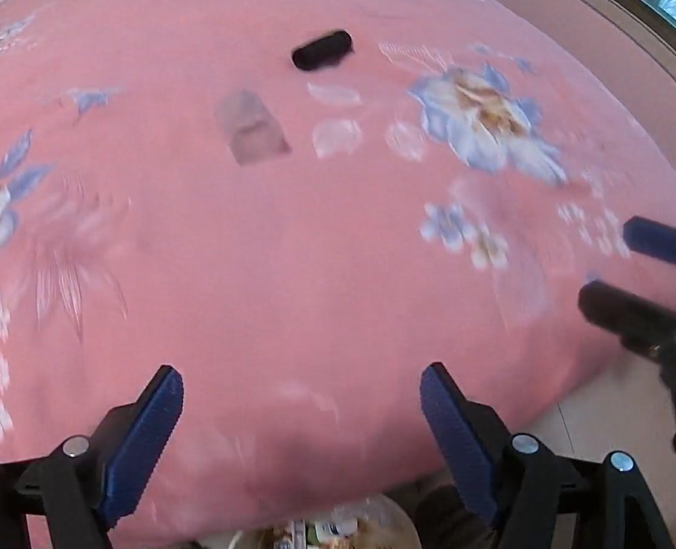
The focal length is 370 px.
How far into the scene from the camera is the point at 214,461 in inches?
7.80

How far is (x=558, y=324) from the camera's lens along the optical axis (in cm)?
27.6

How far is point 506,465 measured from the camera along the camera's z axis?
7.2cm

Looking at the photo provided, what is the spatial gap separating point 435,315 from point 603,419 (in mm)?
950

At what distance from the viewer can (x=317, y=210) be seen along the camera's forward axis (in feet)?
0.94

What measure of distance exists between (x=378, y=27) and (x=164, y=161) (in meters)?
0.40

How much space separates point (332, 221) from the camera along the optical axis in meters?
0.28

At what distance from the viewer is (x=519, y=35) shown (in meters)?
0.59

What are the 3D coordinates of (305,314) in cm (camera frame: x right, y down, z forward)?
(-2.1, 2.6, 24.1)

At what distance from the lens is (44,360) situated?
7.56 inches

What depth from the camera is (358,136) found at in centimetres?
33.2

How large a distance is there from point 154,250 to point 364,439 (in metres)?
0.20

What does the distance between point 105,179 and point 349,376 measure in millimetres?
264

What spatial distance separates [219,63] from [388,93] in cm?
20.5

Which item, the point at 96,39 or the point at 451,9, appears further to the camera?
the point at 451,9

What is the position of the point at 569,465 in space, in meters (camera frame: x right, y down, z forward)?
(0.059, 0.047, 0.070)

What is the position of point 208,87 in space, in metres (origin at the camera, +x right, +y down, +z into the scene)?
(-0.139, -0.207, 0.352)

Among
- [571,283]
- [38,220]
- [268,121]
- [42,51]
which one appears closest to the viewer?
[38,220]

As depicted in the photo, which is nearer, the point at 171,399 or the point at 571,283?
the point at 171,399

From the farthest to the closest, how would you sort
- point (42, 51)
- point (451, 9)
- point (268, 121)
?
point (451, 9)
point (42, 51)
point (268, 121)

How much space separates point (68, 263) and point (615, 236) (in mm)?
537

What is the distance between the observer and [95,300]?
0.22 metres

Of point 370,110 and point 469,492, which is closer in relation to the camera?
point 469,492
